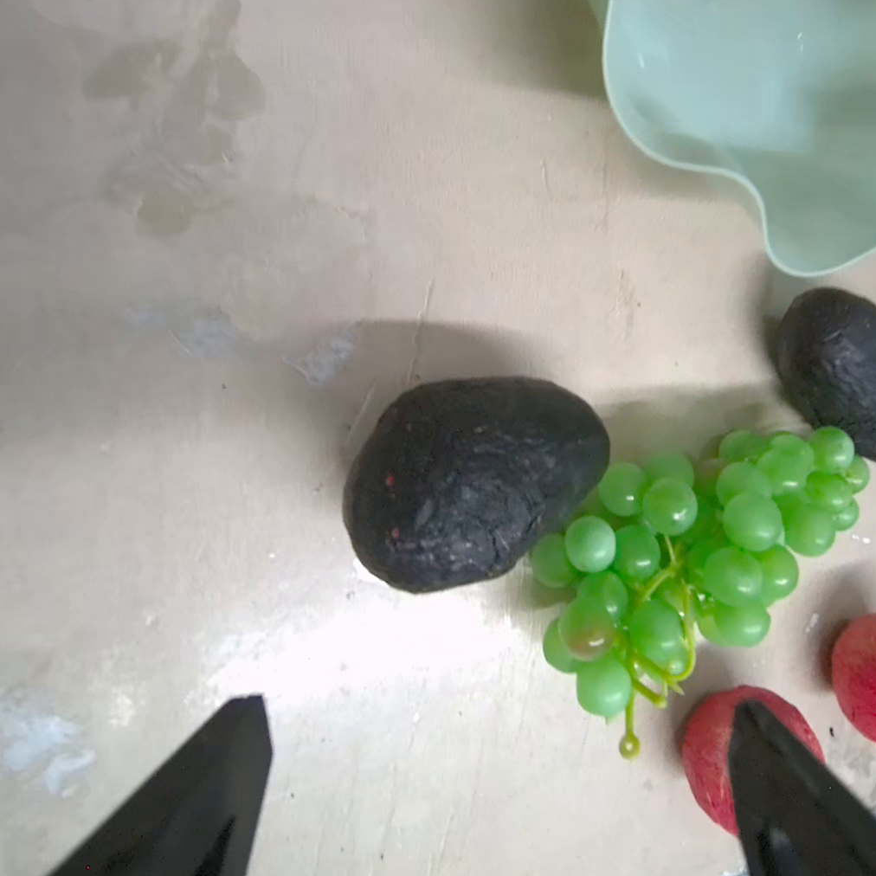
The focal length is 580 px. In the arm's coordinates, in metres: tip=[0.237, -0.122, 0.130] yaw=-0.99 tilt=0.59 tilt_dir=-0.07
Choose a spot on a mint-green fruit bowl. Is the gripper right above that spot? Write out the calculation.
Mint-green fruit bowl: at (812, 49)
Where the gripper would land: (386, 592)
Error right in the image ≈ 0.206 m
Error up in the image ≈ 0.203 m
Image right, in the arm's axes = (cos(yaw), sin(yaw)) = (cos(-0.99), sin(-0.99)) = (0.549, -0.836)
Image up, in the arm's axes = (-sin(yaw), cos(yaw)) = (0.836, 0.549)
Move = error right × image right + error up × image up = 0.206 × (0.549, -0.836) + 0.203 × (0.836, 0.549) = (0.283, -0.061) m
Goal = tip + move = (0.237, -0.122) + (0.283, -0.061) = (0.520, -0.183) m
Length of the move = √(0.283² + (-0.061)²) = 0.289 m
Lined up (within 0.02 m)? 0.289 ≥ 0.02, so no
